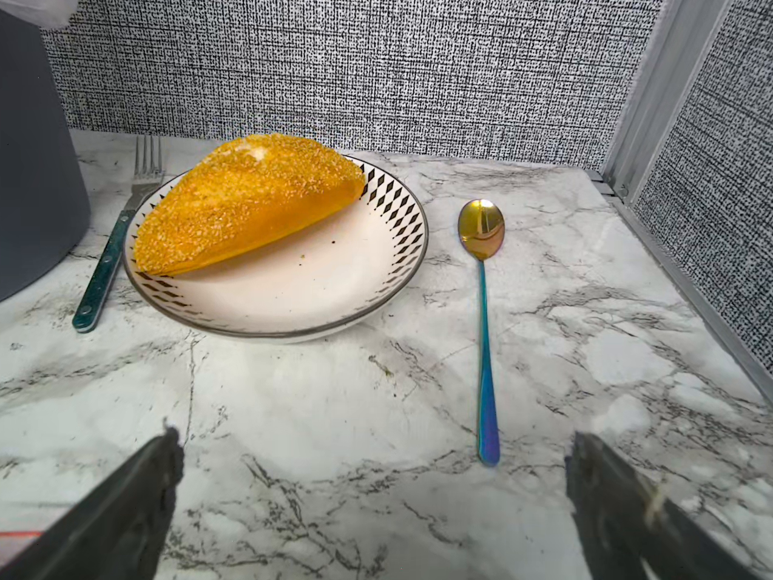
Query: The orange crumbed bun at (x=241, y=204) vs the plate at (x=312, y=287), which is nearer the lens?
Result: the orange crumbed bun
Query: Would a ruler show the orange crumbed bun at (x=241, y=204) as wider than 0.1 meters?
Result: no
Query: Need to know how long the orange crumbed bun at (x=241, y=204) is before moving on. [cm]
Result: 14.4 centimeters
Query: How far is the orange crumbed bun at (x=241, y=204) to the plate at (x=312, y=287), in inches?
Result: 3.0 inches
